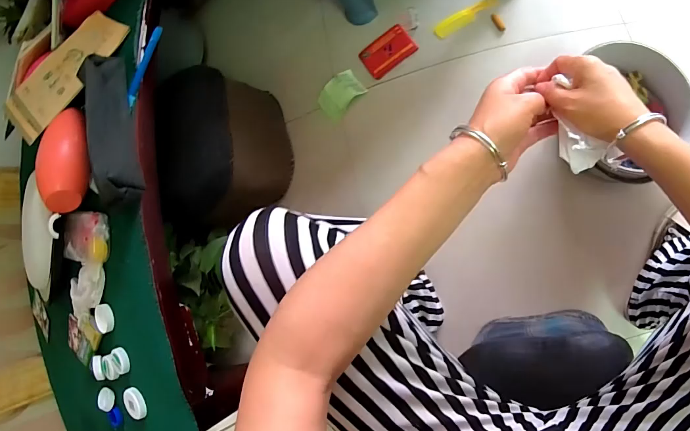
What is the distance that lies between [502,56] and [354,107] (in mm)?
302

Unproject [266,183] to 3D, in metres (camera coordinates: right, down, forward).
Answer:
(-0.154, -0.064, 0.774)

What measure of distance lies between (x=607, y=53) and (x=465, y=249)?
1.788ft

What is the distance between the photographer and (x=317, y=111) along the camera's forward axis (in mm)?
832

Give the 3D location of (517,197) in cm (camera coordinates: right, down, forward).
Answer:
(29.9, -3.5, 66.3)

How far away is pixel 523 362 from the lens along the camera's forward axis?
17.90 inches

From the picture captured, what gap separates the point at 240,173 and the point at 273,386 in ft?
1.622

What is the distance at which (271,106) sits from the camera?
836mm

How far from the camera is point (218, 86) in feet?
2.192

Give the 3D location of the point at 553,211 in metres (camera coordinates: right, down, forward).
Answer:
(0.358, -0.013, 0.636)

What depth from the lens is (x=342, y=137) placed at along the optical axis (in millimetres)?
798

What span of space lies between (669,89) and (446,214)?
69.4 cm

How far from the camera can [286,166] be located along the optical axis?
833 mm

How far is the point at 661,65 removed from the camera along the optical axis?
2.070ft

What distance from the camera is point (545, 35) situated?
0.648 metres

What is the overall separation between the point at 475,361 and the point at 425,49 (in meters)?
0.579

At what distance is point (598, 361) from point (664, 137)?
0.322 meters

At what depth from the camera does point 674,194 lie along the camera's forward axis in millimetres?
226

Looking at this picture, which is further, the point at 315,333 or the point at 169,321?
the point at 169,321
